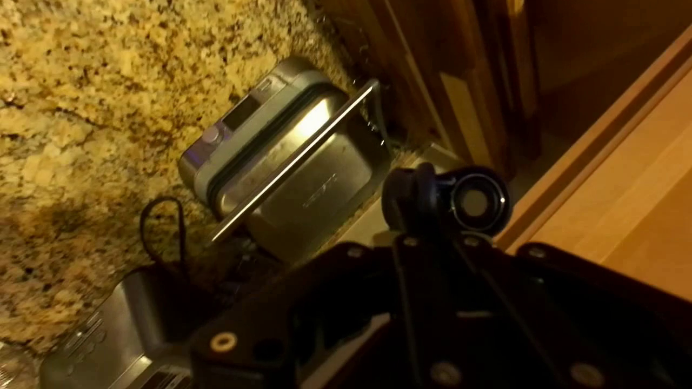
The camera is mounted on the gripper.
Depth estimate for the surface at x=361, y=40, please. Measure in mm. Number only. 647
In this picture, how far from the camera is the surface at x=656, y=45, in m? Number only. 0.445
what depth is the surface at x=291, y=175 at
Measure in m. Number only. 0.611
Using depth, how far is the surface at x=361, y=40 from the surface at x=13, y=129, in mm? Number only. 505
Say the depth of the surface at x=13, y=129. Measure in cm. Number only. 51.9
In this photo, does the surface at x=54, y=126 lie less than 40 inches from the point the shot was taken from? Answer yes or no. Yes
